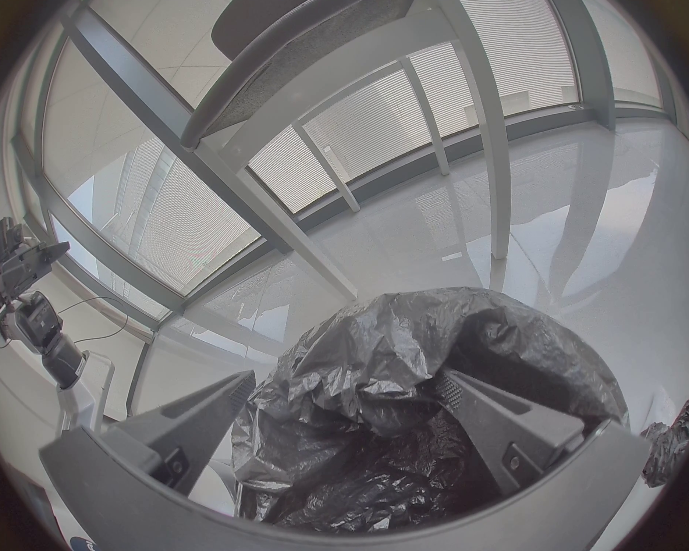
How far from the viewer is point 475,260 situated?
32.7 centimetres

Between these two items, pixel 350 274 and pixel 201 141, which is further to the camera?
pixel 350 274

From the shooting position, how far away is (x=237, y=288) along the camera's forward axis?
865 millimetres

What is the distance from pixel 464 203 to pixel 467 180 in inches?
4.16

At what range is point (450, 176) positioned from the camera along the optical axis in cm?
50.4

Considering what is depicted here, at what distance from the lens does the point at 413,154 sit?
56.2 cm

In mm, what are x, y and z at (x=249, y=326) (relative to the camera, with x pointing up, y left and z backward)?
(-183, 343, -631)

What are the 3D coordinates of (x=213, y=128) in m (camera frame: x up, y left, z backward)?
(0.188, 0.166, -0.174)

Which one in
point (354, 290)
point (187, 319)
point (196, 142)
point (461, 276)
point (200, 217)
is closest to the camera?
point (196, 142)

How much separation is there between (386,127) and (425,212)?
0.328 meters

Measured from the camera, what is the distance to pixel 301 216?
0.750m

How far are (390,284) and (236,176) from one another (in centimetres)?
34.9

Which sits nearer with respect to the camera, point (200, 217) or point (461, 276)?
point (461, 276)

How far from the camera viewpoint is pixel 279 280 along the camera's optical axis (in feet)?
2.249

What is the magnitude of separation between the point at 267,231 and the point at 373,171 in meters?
0.440

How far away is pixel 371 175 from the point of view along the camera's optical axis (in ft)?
2.026

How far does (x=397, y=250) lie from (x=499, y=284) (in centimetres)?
23.7

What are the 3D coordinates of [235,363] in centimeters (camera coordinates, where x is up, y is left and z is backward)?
(-30.0, 37.3, -56.3)

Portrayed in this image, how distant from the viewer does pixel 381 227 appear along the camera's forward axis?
0.532 meters

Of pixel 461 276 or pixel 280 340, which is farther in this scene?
pixel 280 340

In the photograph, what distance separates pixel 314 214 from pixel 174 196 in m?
0.701

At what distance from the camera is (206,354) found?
2.362ft

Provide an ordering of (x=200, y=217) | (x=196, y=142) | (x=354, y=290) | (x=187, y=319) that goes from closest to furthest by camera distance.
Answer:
(x=196, y=142) → (x=354, y=290) → (x=200, y=217) → (x=187, y=319)
